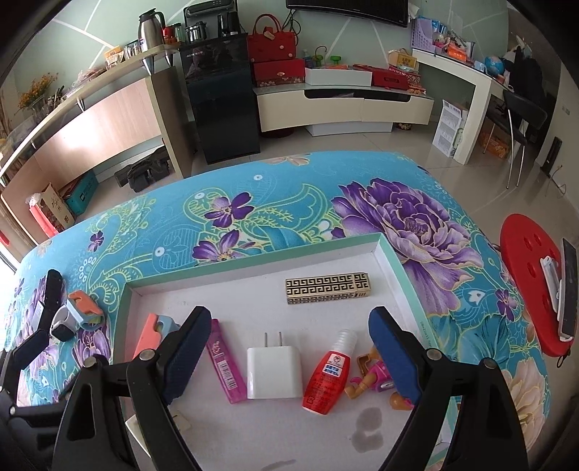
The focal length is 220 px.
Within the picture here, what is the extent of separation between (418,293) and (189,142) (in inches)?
53.46

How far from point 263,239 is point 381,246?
0.13m

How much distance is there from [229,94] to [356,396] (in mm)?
1202

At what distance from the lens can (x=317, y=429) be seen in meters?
0.14

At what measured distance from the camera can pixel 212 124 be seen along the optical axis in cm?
98.3

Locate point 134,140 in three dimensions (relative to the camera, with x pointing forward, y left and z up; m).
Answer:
(1.005, 0.956, 0.672)

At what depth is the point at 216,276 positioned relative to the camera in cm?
22.0

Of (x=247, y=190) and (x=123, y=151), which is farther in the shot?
(x=123, y=151)

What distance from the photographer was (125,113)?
0.84 metres

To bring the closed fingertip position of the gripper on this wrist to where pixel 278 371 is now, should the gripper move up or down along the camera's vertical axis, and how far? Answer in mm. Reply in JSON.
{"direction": "down", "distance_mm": 55}

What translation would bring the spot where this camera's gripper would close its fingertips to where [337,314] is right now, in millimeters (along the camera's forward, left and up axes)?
(70, -45, -25)

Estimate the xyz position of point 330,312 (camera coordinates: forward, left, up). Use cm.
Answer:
(20.1, -4.0, -6.0)

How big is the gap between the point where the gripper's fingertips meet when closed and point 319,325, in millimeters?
78

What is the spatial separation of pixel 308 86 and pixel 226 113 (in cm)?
50.4

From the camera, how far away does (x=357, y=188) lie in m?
0.30

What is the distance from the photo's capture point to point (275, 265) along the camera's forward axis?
0.22 m

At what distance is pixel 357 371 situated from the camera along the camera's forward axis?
161 millimetres

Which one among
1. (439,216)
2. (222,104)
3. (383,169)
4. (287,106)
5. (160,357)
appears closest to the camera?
(160,357)

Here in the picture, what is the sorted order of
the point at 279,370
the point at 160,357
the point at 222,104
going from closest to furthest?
the point at 160,357 → the point at 279,370 → the point at 222,104

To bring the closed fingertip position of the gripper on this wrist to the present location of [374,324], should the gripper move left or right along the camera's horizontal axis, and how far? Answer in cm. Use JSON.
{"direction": "right", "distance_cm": 4.3}

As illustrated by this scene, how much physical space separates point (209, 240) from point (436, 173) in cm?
137.9

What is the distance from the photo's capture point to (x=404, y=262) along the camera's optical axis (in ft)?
0.74

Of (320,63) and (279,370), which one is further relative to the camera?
(320,63)

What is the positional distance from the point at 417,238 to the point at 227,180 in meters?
0.28

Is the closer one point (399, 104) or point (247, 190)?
point (247, 190)

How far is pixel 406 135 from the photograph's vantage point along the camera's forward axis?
1.37 m

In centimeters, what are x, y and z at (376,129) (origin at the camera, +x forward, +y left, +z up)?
(132.9, -63.1, 85.0)
